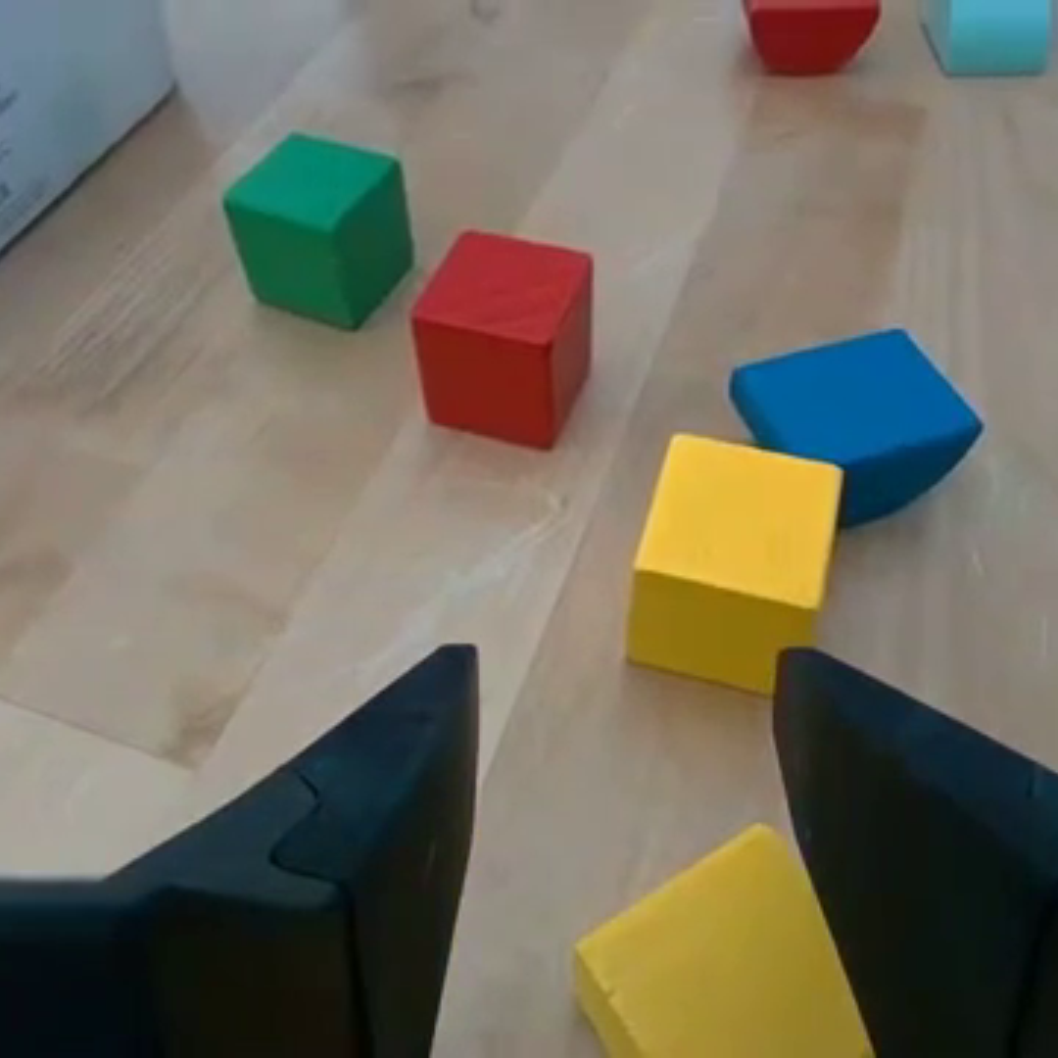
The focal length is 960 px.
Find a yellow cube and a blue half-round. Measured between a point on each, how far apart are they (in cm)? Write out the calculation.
Yellow cube: pixel (736, 559), depth ≈ 15.0 cm
Blue half-round: pixel (859, 421), depth ≈ 17.7 cm
Difference in the image plane ≈ 3.8 cm
Depth difference = 17.7 - 15.0 = 2.7 cm
Total distance = √(difference in the image plane² + depth difference²) = √(3.8² + 2.7²) = 4.7 cm
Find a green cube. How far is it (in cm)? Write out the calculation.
Location: (318, 227)
Opposite edges: (304, 137), (336, 325)
Apparent span = √((336 - 304)² + (325 - 137)²) = 191 px
Real span ≈ 4.4 cm
Distance = focal length × real span / apparent span = 960 × 4.4 / 191 = 22.1 cm
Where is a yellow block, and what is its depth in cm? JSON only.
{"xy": [721, 947], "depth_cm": 11.5}
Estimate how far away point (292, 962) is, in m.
0.051
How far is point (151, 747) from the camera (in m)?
0.165
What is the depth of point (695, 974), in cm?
11.4
